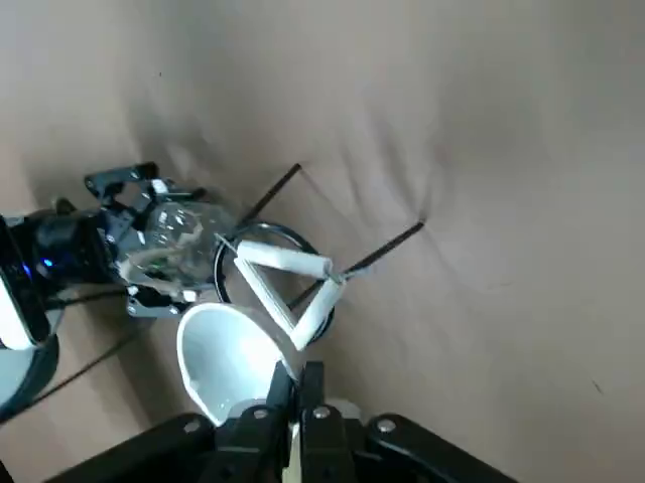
Q: Which is at a greater distance from the camera, the point at [251, 327] or the point at [518, 316]? Tell me briefly.
A: The point at [518, 316], I'd say.
Q: The point at [418, 190] and the point at [109, 467]: which one is nearer to the camera? Tell me briefly.
A: The point at [109, 467], I think.
Q: From where this photo was taken, how far away is the point at [13, 250]? (in inches) Tell me briefly.
A: Around 11.4 in.
Q: How far off is the point at [107, 213] from whoever took this picture? (in inches) Tell me briefly.
A: Maybe 12.0 in.
Q: Give the depth of the point at [423, 206] relative to the camera. (in inches) Tell me briefly.
A: 11.8 in or so.
Q: how far between the point at [107, 213] and the point at [109, 467]
(in inches) Tell me briefly.
A: Straight line: 10.3 in.
